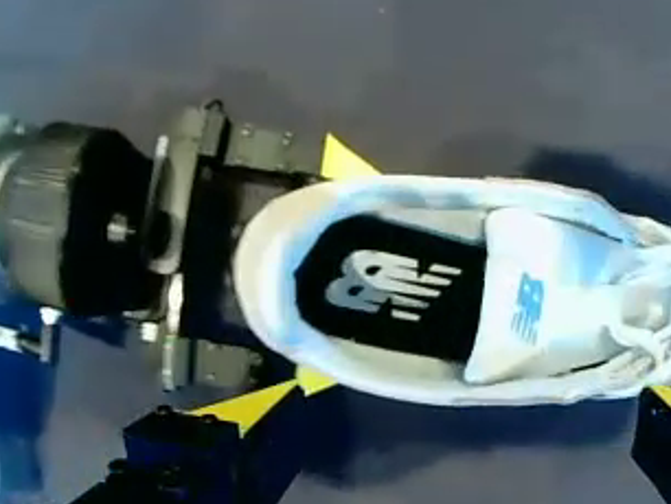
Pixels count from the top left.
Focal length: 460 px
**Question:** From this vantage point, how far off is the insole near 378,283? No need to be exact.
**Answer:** 212 mm

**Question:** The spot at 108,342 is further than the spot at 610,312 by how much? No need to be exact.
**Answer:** 109 mm

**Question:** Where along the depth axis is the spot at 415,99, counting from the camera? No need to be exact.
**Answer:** 256 mm

